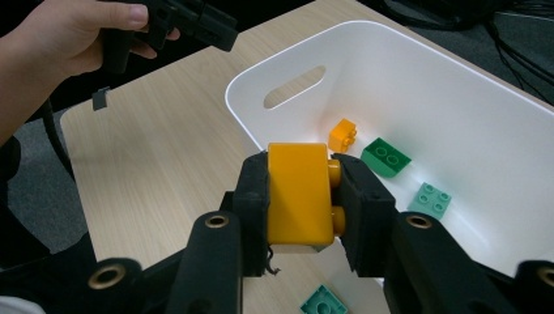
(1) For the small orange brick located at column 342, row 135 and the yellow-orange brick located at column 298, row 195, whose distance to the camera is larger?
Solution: the small orange brick
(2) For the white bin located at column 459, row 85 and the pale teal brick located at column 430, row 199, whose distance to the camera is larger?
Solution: the pale teal brick
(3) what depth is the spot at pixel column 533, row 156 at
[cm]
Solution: about 22.3 cm
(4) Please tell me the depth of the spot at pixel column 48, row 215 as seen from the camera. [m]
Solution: about 1.056 m
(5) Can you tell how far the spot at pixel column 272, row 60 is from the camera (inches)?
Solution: about 10.3 in
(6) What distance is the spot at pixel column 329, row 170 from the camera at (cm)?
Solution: about 9.5 cm
